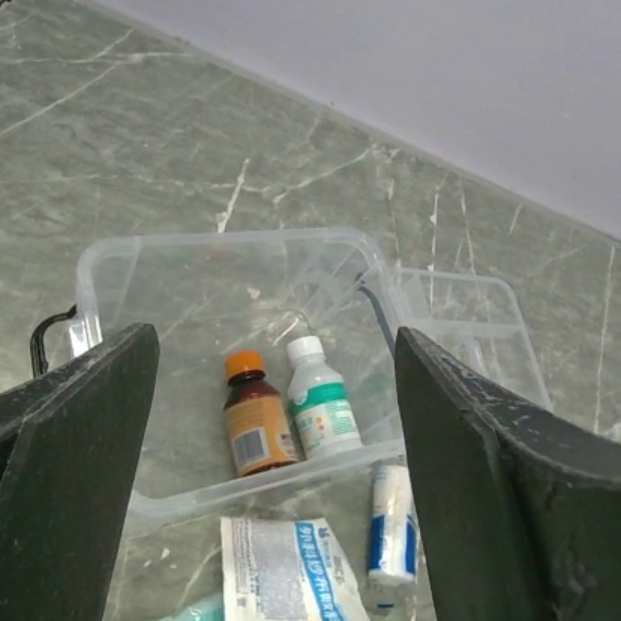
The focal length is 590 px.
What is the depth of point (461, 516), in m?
0.093
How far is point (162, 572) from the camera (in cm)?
38.7
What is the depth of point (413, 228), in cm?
64.7
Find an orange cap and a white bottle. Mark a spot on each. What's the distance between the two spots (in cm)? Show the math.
Orange cap: at (248, 360), depth ≈ 44.9 cm
White bottle: at (321, 413), depth ≈ 44.2 cm
Offset in the image plane ≈ 6.8 cm
Depth offset = 44.9 − 44.2 = 0.7 cm
Distance = √(offset in the image plane² + depth offset²) = √(6.8² + 0.7²) = 6.8 cm
